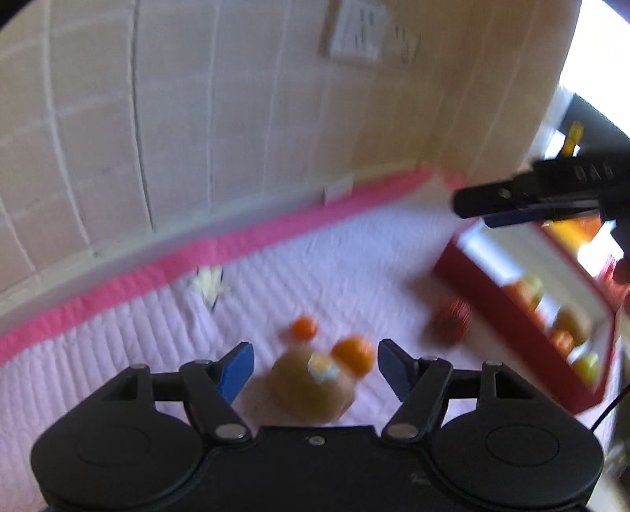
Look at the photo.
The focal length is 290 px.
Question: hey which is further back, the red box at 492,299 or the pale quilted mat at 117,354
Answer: red box

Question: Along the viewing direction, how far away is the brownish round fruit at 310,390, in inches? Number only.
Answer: 7.5

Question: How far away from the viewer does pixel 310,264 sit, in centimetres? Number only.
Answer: 32.6

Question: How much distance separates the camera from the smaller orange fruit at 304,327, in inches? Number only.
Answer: 10.1

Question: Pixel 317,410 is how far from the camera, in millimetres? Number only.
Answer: 189

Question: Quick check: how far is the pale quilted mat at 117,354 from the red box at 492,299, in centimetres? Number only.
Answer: 39.6

